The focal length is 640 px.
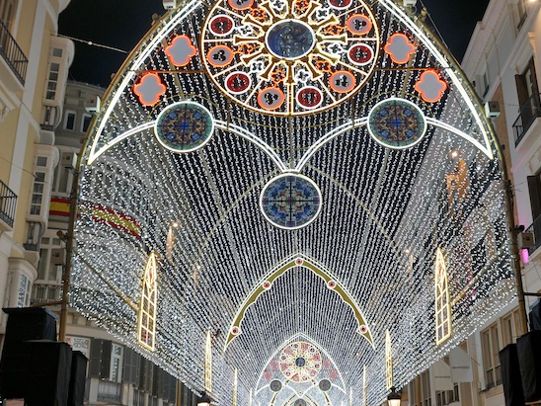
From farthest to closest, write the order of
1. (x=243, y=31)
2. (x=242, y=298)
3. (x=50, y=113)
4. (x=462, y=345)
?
(x=242, y=298) > (x=462, y=345) > (x=50, y=113) > (x=243, y=31)

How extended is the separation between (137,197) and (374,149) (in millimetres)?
12647

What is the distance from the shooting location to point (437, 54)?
11.8m

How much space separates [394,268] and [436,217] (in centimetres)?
294

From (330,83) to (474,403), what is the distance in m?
15.5

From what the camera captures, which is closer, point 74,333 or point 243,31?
point 243,31

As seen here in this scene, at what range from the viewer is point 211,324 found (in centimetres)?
2795

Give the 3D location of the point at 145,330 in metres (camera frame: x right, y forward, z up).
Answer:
(-3.43, 17.58, -3.51)

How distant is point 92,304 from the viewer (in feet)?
73.1

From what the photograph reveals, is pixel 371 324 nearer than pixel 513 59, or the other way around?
pixel 513 59

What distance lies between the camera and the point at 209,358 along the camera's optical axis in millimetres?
27027

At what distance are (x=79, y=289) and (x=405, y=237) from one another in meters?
12.9

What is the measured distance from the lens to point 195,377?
2545 cm

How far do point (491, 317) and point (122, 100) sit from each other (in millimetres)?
14698

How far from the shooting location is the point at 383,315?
28.3 m

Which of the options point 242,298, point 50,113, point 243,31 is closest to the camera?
point 243,31

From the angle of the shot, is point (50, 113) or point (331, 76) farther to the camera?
point (50, 113)

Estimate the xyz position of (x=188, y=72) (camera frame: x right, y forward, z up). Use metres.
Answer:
(-1.60, 12.58, 2.54)

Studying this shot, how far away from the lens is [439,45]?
11597 mm

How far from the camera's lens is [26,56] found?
684 inches

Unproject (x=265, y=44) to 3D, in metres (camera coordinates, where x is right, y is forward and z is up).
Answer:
(-0.11, 13.47, 3.31)

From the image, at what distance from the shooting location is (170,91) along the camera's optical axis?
14.6 meters

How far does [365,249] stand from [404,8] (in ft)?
47.8
